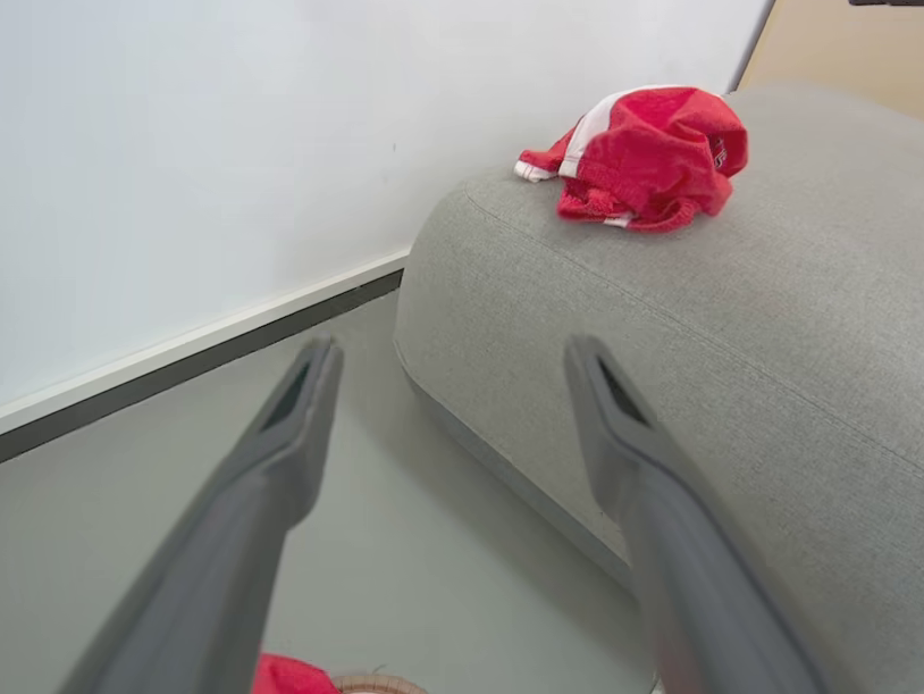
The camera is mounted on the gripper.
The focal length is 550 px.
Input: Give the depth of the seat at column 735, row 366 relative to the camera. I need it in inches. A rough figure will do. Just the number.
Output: 16
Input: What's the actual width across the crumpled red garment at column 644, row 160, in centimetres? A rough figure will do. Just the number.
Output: 11
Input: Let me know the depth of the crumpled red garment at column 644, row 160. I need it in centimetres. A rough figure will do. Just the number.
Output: 44
